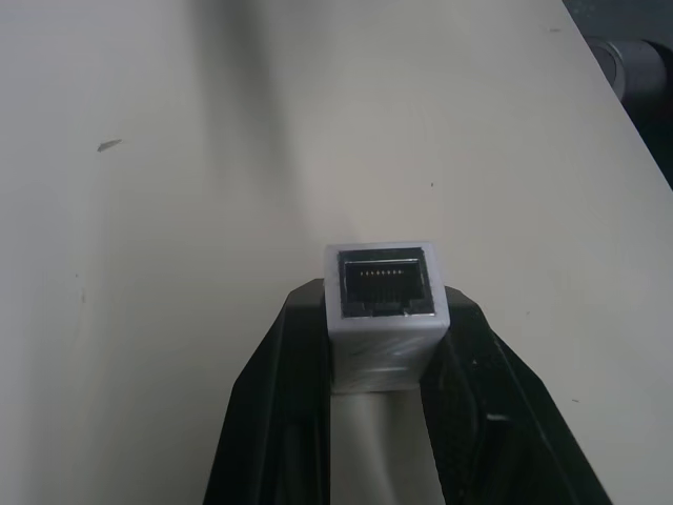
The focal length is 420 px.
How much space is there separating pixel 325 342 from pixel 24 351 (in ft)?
0.265

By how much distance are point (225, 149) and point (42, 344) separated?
0.073m

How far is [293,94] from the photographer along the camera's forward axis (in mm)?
142

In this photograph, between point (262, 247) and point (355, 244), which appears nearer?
point (355, 244)

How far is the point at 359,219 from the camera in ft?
0.401

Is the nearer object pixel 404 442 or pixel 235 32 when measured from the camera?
pixel 404 442

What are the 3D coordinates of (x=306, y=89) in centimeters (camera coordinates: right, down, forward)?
(-1.0, -5.7, 14.3)

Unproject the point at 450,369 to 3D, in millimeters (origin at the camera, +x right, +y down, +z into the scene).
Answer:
(19, 19, 68)

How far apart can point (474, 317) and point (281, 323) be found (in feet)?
0.114

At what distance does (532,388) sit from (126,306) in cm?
9.5

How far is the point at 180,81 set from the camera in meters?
0.142

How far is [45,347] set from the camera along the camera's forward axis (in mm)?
101

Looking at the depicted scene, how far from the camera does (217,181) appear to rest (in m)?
0.125

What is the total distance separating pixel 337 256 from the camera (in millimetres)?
76

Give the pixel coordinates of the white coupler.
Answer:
(384, 300)

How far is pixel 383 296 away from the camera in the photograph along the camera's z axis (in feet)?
0.235

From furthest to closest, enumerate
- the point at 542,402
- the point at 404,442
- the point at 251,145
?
the point at 251,145 → the point at 404,442 → the point at 542,402

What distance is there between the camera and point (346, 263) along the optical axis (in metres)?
0.075
